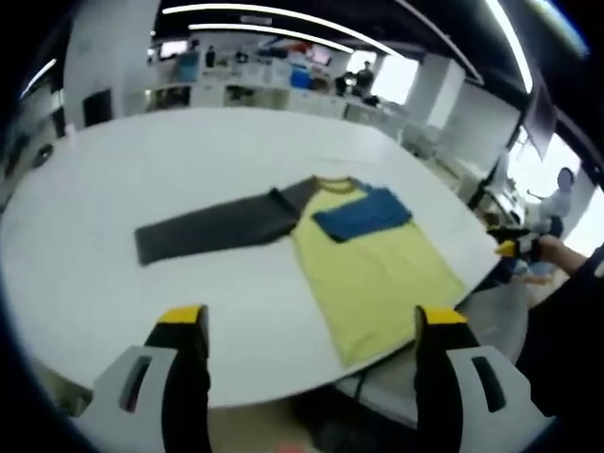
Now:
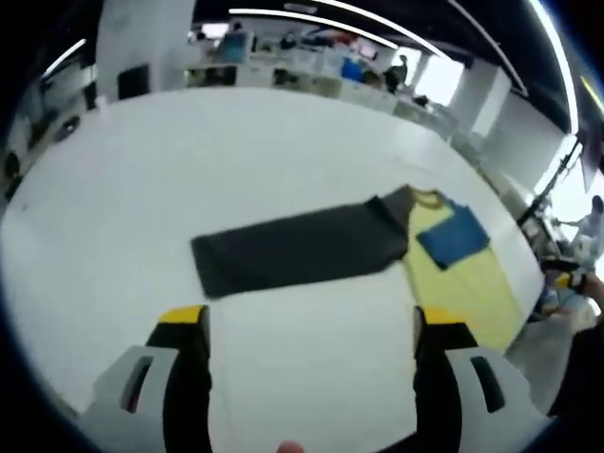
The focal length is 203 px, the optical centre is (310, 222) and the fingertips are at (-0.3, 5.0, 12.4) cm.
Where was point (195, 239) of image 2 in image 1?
[137, 230]
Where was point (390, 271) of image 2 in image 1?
[277, 244]
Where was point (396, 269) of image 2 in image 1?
[283, 242]
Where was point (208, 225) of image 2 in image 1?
[150, 216]
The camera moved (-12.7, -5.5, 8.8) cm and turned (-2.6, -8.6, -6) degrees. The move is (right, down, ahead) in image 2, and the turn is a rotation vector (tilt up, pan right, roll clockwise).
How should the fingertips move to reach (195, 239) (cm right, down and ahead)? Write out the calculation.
In image 1: (137, 230)
Lens distortion: too large to triangulate
Depth by eye ~ 23.7 cm
Right of the camera ~ -15.2 cm
Down from the camera ~ 2.2 cm
From the fingertips = (right, down, depth) - fingertips = (-15.2, 2.2, 23.7) - (-0.3, 5.0, 12.4) = (-14.9, -2.8, 11.3) cm
Between the fingers? no
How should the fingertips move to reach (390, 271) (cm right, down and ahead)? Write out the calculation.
In image 1: (277, 244)
Lens distortion: too large to triangulate
Depth by eye ~ 27.9 cm
Right of the camera ~ 12.0 cm
Down from the camera ~ 7.3 cm
From the fingertips = (right, down, depth) - fingertips = (12.0, 7.3, 27.9) - (-0.3, 5.0, 12.4) = (12.3, 2.3, 15.5) cm
Between the fingers? no
